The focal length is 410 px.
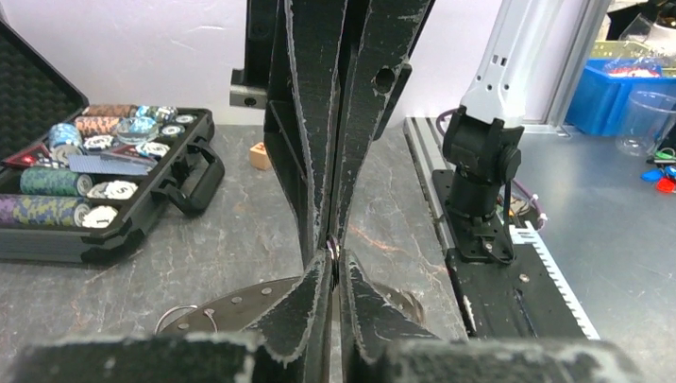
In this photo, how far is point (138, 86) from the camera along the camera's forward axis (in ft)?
2.545

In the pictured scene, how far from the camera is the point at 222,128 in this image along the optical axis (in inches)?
29.93

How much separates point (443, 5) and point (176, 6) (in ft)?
1.499

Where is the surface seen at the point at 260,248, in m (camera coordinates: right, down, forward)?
(-0.096, 0.070, 0.503)

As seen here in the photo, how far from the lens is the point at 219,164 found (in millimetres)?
622

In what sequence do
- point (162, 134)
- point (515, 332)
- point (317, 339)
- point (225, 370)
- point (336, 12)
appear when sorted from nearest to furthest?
point (225, 370) < point (317, 339) < point (336, 12) < point (515, 332) < point (162, 134)

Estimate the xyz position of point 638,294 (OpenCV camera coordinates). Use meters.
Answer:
(0.342, 0.117, 0.454)

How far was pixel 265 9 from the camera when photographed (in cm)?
15.8

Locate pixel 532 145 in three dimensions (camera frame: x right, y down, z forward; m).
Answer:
(0.354, -0.084, 0.744)

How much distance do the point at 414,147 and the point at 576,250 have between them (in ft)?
1.014

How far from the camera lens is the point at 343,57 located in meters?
0.148

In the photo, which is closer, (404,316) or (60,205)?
(404,316)

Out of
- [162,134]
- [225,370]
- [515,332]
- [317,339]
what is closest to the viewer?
[225,370]

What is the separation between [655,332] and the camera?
0.413 m

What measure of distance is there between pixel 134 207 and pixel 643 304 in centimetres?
58.4

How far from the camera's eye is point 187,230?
52.6cm

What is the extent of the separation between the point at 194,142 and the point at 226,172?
6.5cm

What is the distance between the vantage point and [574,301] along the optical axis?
44.5cm

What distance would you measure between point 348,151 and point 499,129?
0.352 meters

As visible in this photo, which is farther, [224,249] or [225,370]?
[224,249]

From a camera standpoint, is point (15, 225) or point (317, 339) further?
point (15, 225)

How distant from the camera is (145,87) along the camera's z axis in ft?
2.546

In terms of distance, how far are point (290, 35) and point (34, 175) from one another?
492mm
